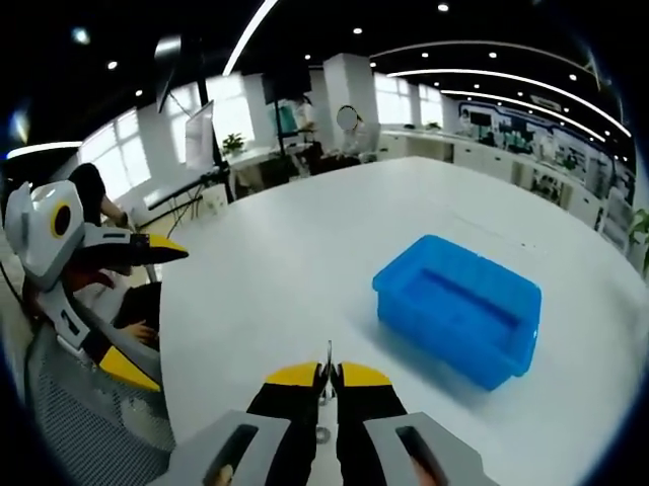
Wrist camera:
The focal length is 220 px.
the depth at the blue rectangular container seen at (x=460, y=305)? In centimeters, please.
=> That's 21.2 cm.
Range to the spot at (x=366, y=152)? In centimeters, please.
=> Maybe 204.5 cm.
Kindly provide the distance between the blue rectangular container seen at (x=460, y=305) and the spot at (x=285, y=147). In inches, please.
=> I'd say 85.3 in.
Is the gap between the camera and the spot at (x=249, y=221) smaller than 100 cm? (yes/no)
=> Yes
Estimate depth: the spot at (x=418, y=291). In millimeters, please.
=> It's 240 mm away.
